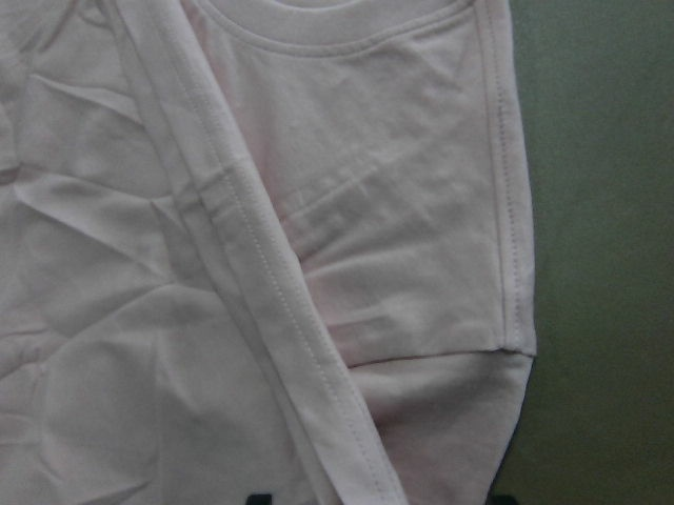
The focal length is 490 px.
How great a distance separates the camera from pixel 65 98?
8.75 inches

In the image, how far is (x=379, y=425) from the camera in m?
0.164

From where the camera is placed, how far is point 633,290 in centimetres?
15.2

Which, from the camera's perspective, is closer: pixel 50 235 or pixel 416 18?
pixel 416 18

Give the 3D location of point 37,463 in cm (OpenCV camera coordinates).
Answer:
(-11.9, 8.4, 19.1)

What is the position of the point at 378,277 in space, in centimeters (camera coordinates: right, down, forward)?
(1.4, 0.9, 17.2)

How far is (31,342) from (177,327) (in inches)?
2.71

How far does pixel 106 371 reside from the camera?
191 mm

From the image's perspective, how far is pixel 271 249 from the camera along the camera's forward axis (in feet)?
0.590

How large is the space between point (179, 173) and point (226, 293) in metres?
0.055

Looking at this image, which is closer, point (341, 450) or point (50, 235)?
point (341, 450)

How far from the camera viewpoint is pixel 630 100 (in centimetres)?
16.2

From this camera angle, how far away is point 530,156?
0.547 feet

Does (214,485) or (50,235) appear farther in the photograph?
(50,235)

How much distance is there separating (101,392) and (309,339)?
0.087 meters

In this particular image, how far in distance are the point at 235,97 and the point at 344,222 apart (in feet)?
0.235

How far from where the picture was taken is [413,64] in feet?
0.599

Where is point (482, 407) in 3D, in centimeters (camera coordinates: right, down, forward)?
(4.6, 5.0, 15.6)

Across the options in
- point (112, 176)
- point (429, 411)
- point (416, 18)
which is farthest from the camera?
point (112, 176)

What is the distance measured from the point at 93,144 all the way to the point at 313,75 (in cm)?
10.3

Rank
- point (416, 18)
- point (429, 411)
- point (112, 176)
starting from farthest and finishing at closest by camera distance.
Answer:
point (112, 176), point (416, 18), point (429, 411)

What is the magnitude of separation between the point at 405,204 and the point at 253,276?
0.062 metres

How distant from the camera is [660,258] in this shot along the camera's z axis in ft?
0.496
